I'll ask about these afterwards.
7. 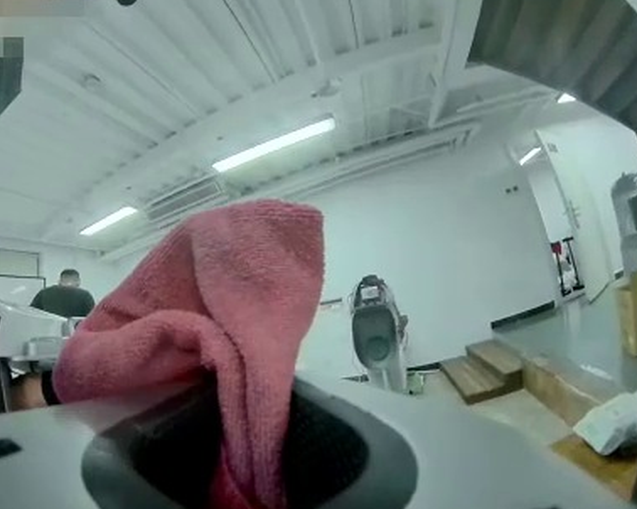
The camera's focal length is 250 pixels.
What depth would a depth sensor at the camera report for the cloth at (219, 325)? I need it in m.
0.08 m
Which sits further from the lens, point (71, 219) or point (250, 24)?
Point (71, 219)
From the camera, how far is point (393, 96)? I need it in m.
2.51 m
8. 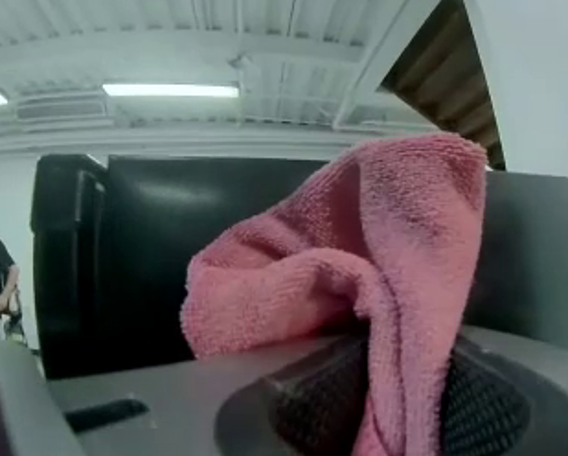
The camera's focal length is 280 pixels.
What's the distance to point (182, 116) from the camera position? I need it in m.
3.60 m
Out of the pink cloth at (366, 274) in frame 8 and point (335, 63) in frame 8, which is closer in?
The pink cloth at (366, 274) in frame 8
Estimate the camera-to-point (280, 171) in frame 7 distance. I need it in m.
3.46 m
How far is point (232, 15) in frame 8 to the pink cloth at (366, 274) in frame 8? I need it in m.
2.56 m
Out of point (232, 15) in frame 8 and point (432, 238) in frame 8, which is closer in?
Point (432, 238) in frame 8
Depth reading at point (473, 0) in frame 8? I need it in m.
0.95 m
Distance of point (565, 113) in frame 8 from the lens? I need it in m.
0.88 m
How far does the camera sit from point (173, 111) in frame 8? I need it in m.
3.52 m
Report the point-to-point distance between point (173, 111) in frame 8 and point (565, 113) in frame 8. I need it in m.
4.03 m
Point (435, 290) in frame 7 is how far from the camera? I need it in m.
3.15 m
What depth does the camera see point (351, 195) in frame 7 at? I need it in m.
3.45 m
